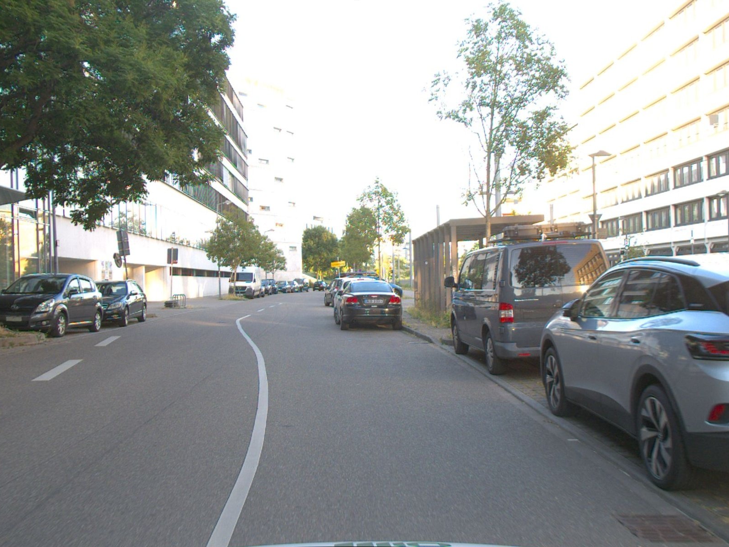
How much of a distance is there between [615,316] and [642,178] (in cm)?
7038

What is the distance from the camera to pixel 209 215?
69000mm

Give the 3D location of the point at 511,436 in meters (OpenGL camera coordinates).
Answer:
(1.43, -1.50, -7.15)

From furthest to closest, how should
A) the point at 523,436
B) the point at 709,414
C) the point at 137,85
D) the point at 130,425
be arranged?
the point at 137,85 > the point at 130,425 > the point at 523,436 > the point at 709,414

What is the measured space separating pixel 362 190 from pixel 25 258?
70.2 feet

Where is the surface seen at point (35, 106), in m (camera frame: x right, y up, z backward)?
(-8.00, 3.85, -17.73)

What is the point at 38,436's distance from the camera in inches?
278

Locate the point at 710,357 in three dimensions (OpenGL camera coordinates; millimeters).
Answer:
(2211, -513, -4741)

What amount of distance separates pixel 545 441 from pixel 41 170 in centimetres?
1814

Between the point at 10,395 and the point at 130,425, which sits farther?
the point at 10,395

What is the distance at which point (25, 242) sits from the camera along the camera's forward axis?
29.7 metres

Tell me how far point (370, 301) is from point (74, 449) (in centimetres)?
1467

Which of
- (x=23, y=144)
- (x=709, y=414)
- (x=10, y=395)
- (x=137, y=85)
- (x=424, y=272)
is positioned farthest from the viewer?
(x=424, y=272)

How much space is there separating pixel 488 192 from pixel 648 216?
2372 inches

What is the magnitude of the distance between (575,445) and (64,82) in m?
11.3

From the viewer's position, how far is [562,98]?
15.8 m

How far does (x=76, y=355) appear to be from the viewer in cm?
1464

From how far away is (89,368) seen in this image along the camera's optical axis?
12.4 m

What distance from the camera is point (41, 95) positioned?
57.1 ft

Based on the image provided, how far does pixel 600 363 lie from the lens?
6.49 metres

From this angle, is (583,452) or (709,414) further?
(583,452)

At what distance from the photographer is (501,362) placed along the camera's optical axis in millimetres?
11187
